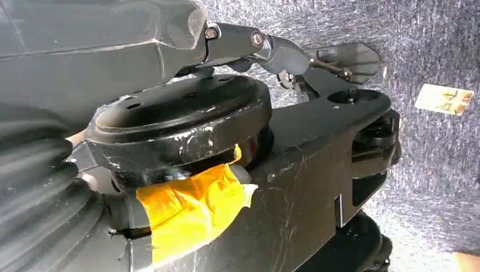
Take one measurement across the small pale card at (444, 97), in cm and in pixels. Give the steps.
True span ≈ 5.9 cm
Endpoints: (442, 112), (446, 87)
Span in pixels = √((446 - 442)² + (112 - 87)²) = 25 px
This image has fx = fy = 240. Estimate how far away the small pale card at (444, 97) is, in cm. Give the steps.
Depth = focal length · true span / span in pixels = 240 · 5.9 / 25 = 56.6 cm
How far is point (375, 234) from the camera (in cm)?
32.1
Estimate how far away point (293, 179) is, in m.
0.158
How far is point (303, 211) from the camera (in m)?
0.173
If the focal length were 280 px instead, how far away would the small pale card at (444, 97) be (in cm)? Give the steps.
Depth = focal length · true span / span in pixels = 280 · 5.9 / 25 = 66.1 cm
